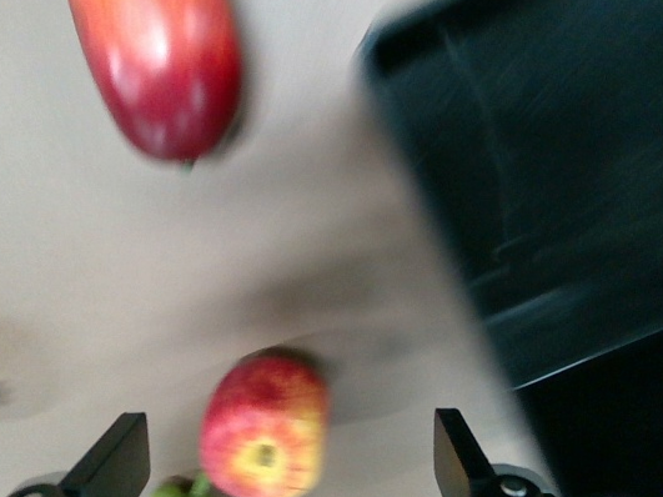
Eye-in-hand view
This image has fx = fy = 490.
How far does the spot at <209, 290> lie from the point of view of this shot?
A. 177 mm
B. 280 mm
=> B.
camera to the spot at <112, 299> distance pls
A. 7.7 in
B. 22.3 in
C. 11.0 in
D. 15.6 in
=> C.
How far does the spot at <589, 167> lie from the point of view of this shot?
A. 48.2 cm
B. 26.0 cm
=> B.
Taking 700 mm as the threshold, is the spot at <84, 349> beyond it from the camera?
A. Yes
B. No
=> B.
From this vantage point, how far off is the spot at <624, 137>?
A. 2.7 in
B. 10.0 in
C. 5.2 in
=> B.
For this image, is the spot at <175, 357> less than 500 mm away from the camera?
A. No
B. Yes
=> B.
